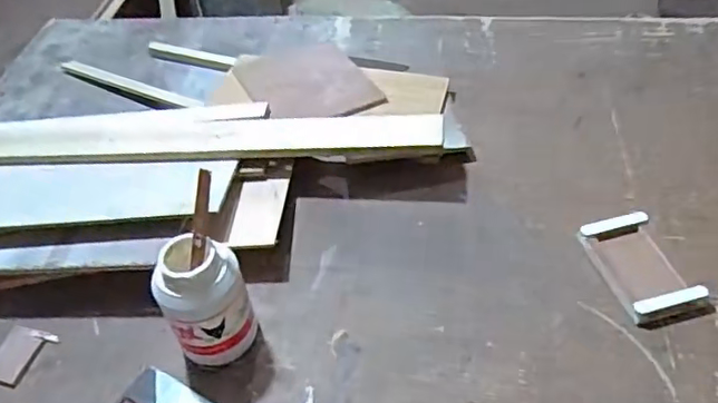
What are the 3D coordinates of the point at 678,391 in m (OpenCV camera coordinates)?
(0.353, 0.210, 0.706)

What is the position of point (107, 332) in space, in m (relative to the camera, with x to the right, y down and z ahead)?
(-0.318, 0.166, 0.808)

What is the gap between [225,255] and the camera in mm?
713

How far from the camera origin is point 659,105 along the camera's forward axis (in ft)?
3.42

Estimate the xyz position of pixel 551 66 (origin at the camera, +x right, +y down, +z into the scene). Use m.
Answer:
(0.347, -0.244, 1.151)

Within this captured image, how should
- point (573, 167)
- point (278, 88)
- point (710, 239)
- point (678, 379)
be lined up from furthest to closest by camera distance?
point (278, 88) → point (573, 167) → point (710, 239) → point (678, 379)

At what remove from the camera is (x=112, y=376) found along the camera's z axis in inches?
30.26

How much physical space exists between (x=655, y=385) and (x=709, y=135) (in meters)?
0.45

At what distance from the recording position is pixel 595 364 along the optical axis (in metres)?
0.74

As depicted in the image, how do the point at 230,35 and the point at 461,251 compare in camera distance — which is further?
the point at 230,35

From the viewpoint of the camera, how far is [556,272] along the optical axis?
829 mm

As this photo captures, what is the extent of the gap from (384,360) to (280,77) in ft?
1.77

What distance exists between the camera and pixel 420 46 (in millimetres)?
1191

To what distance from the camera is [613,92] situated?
1075 mm

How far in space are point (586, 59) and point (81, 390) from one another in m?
0.97

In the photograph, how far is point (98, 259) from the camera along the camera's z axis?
2.624 ft

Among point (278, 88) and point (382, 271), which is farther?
point (278, 88)

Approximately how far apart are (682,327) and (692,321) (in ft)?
0.05

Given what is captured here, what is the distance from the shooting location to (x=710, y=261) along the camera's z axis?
0.81 m

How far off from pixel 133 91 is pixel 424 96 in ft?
1.82

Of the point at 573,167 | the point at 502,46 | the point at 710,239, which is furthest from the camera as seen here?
the point at 502,46

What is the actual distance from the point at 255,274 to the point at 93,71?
0.63m

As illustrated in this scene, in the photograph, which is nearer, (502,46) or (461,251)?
(461,251)
